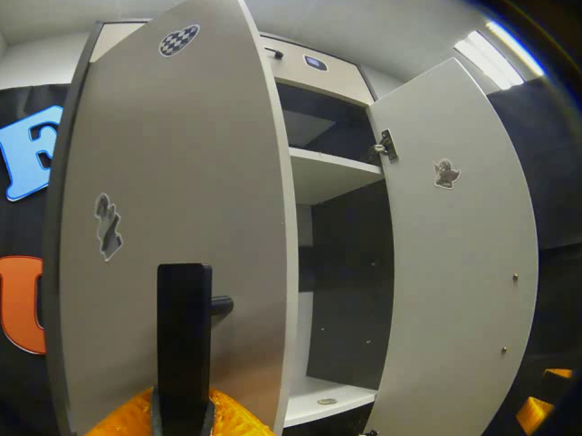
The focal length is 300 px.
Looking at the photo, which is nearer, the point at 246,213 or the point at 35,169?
the point at 246,213

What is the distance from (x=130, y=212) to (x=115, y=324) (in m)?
0.092

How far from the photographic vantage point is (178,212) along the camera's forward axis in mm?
155

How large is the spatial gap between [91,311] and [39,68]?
1.152 metres

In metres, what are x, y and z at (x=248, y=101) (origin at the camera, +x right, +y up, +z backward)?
(-0.018, 0.074, -0.150)

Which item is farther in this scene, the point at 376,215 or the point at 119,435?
the point at 376,215

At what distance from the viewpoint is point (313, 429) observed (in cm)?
52.4

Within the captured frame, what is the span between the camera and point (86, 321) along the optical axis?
0.563 feet

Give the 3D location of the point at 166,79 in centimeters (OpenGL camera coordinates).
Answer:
(-8.2, 12.6, -18.6)

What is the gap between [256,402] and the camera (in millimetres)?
115

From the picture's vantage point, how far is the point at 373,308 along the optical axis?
46.6 centimetres

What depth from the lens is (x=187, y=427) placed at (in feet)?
0.284

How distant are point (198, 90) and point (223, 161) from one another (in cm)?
6.9

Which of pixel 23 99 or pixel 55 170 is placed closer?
pixel 55 170

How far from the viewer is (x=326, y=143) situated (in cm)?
60.2

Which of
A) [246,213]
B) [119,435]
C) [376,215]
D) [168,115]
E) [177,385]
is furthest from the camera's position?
[376,215]

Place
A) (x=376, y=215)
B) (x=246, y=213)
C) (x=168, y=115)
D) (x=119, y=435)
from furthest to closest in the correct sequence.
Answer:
(x=376, y=215) > (x=168, y=115) > (x=246, y=213) > (x=119, y=435)

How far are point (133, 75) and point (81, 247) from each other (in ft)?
0.610

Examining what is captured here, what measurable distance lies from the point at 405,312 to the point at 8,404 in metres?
0.931

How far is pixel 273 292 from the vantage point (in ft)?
0.410

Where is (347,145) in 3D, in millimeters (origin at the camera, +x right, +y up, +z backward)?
(116, 157, -541)

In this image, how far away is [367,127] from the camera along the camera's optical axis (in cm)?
48.5

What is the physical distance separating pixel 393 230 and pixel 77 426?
0.510 metres
